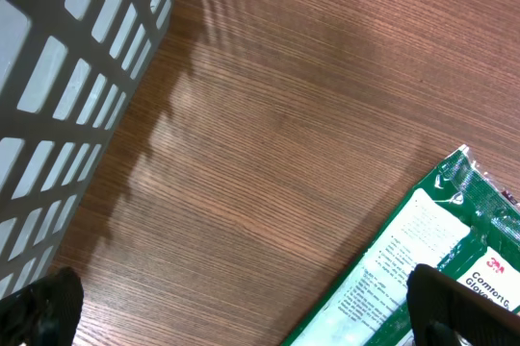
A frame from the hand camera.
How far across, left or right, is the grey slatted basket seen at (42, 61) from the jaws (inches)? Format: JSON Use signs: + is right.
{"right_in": -2.6}
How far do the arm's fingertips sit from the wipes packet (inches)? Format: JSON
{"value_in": 9.0}
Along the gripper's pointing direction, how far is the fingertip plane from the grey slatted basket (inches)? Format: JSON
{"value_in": 1.4}
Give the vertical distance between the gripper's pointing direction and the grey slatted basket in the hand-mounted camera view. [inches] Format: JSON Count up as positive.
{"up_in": 2.4}
